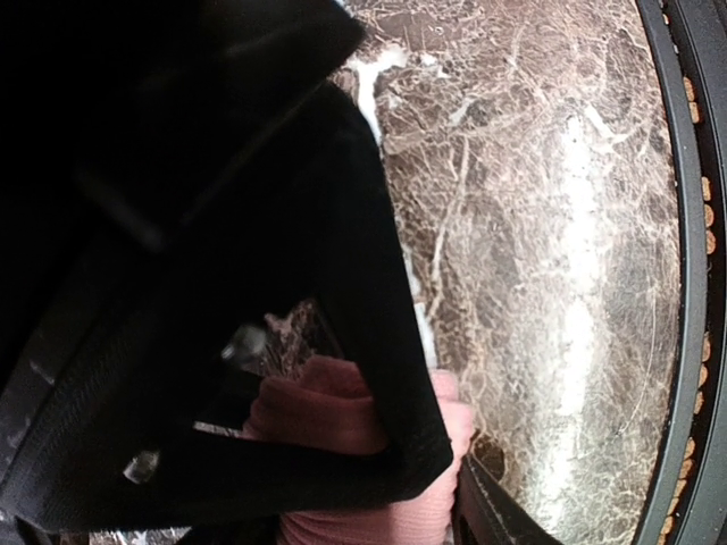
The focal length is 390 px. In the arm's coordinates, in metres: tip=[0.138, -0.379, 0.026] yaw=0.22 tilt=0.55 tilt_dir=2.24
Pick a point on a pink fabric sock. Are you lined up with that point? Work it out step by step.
Pink fabric sock: pixel (324, 411)
Going straight down, the gripper lands at: (362, 477)
Gap right in the picture ≈ 0.000 m
Gap up in the picture ≈ 0.026 m
Picture right, in the arm's axes = (cos(yaw), sin(yaw)) = (cos(0.22), sin(0.22)) = (0.976, 0.218)
Picture up, in the arm's axes = (-sin(yaw), cos(yaw)) = (-0.218, 0.976)
Move = gap right × picture right + gap up × picture up = 0.000 × (0.976, 0.218) + 0.026 × (-0.218, 0.976) = (-0.006, 0.025) m
New position = tip + move = (0.138, -0.379) + (-0.006, 0.025) = (0.132, -0.354) m
Distance to move = √((-0.006)² + 0.025²) = 0.026 m
Lined up (within 0.02 m)? 0.026 ≥ 0.02, so no
